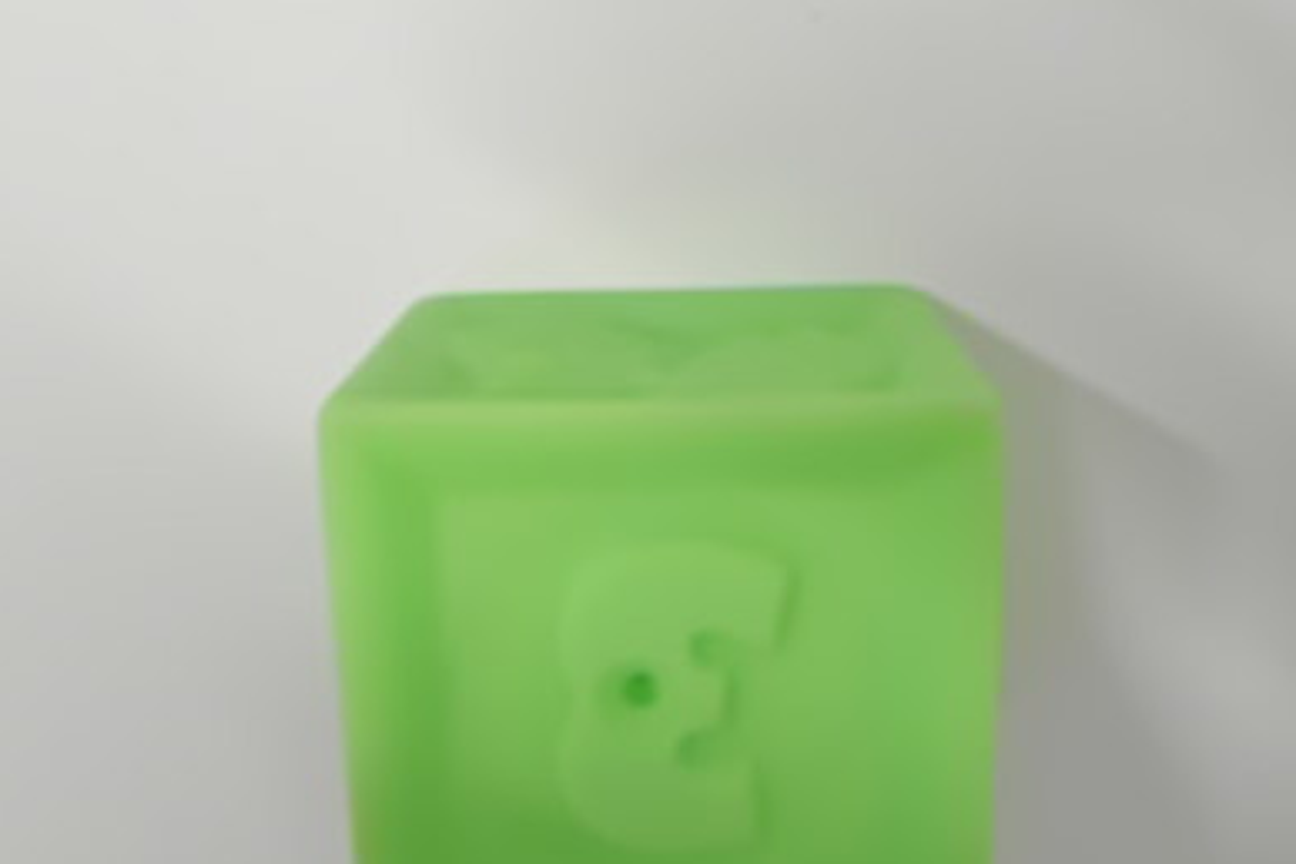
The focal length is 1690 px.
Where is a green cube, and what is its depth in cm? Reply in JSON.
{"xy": [668, 540], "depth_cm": 13.5}
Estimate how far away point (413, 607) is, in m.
0.136
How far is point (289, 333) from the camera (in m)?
0.182
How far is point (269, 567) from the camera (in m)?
0.189
